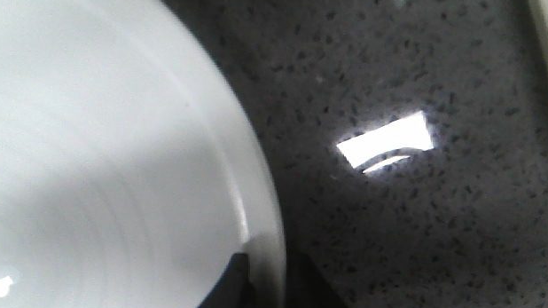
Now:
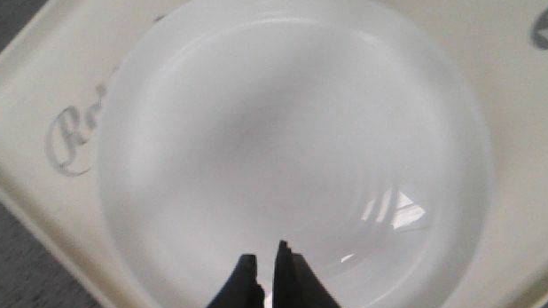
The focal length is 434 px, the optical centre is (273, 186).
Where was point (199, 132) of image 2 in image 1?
out of view
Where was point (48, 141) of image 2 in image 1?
out of view
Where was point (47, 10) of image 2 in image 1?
out of view
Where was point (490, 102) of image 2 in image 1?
out of view
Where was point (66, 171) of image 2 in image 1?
out of view
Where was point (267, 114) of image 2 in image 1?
out of view
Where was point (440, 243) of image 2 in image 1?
out of view
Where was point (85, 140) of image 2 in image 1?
out of view
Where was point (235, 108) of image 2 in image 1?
out of view
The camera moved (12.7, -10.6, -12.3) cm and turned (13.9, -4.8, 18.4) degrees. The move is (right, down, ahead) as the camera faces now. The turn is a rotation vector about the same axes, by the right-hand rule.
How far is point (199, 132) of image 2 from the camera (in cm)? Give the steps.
Match in image 1: out of view, so can't triangulate
Depth ≈ 22.2 cm
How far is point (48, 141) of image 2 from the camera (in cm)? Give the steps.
Match in image 1: out of view, so can't triangulate
Depth ≈ 23.1 cm
